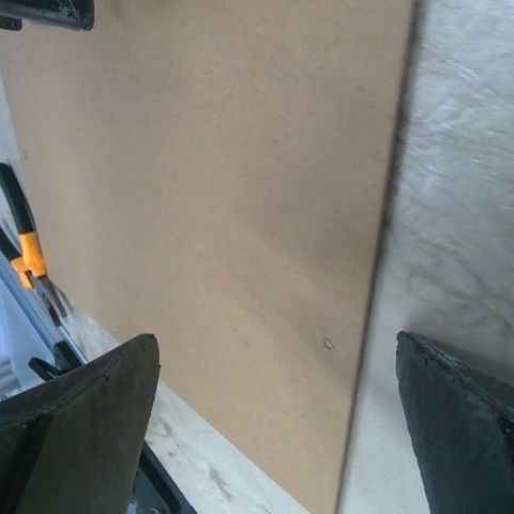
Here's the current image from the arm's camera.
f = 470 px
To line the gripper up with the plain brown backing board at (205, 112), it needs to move 2.7 centimetres to the left.
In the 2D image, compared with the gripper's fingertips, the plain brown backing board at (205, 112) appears higher.
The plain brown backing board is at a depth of 17.7 centimetres.
